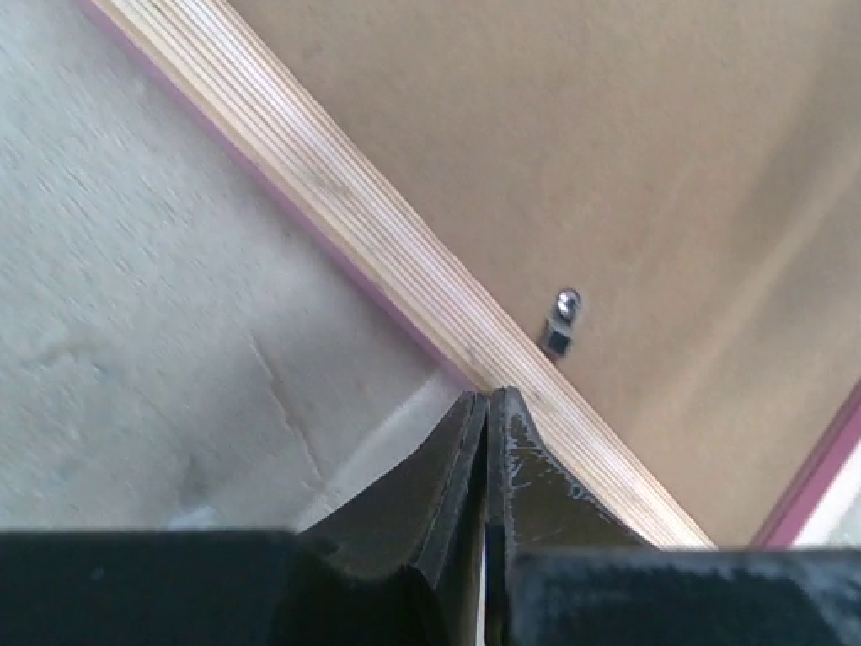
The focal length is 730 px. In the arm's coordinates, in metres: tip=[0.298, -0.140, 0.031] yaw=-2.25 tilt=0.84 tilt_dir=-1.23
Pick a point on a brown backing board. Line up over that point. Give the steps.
Brown backing board: at (684, 80)
Going straight down, the gripper lands at: (448, 378)
Error right in the picture ≈ 0.060 m
Error up in the picture ≈ 0.069 m
Picture right, in the arm's axes = (cos(yaw), sin(yaw)) = (cos(-2.25), sin(-2.25)) = (-0.628, -0.778)
Picture up, in the arm's axes = (-sin(yaw), cos(yaw)) = (0.778, -0.628)
Move = error right · picture right + error up · picture up = 0.060 · (-0.628, -0.778) + 0.069 · (0.778, -0.628) = (0.016, -0.090) m
New position = tip + move = (0.298, -0.140) + (0.016, -0.090) = (0.314, -0.230) m
Length of the move = √(0.016² + (-0.090)²) = 0.091 m
Lined up to begin with (within 0.02 m)? 0.091 ≥ 0.02, so no
